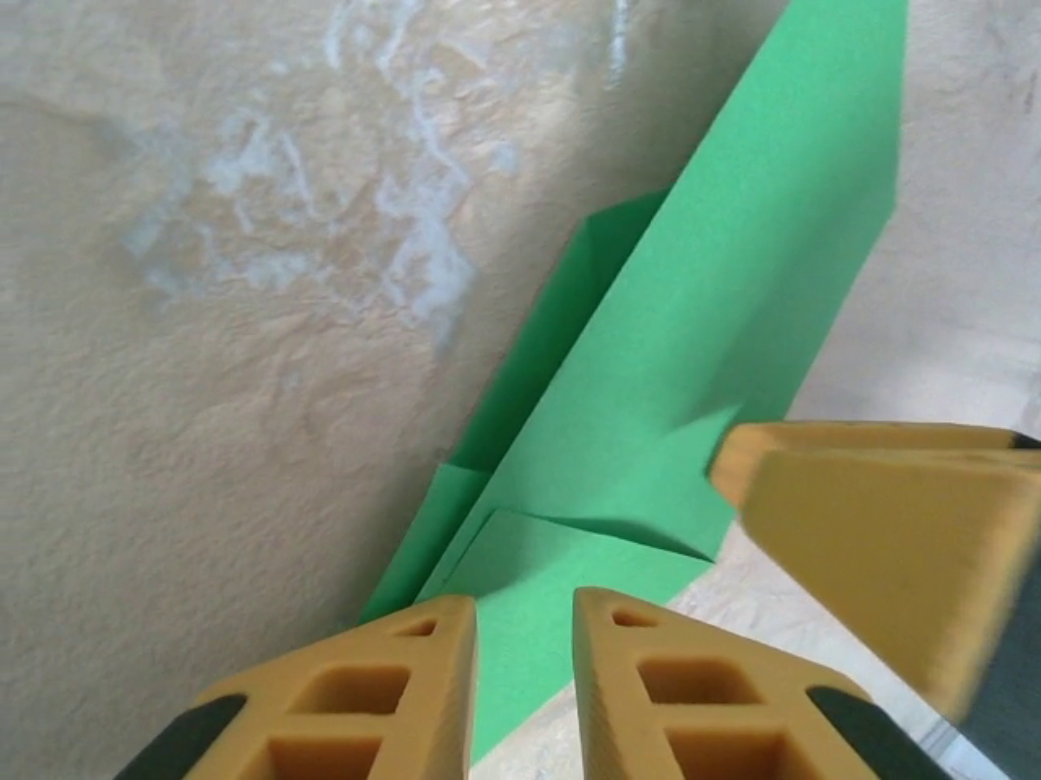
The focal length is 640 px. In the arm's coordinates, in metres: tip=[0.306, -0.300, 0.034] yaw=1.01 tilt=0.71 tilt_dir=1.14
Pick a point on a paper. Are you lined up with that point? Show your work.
Paper: pixel (716, 340)
Spot straight below the gripper: (470, 577)
Error right in the picture ≈ 0.060 m
Error up in the picture ≈ 0.028 m
Picture right, in the arm's axes = (cos(yaw), sin(yaw)) = (cos(1.01), sin(1.01)) = (0.532, 0.847)
Picture up, in the arm's axes = (-sin(yaw), cos(yaw)) = (-0.847, 0.532)
Move = error right * picture right + error up * picture up = 0.060 * (0.532, 0.847) + 0.028 * (-0.847, 0.532) = (0.008, 0.066) m
New position = tip + move = (0.306, -0.300) + (0.008, 0.066) = (0.314, -0.234) m
Distance to move = sqrt(0.008^2 + 0.066^2) = 0.066 m
Lined up (within 0.02 m)? 0.066 >= 0.02, so no
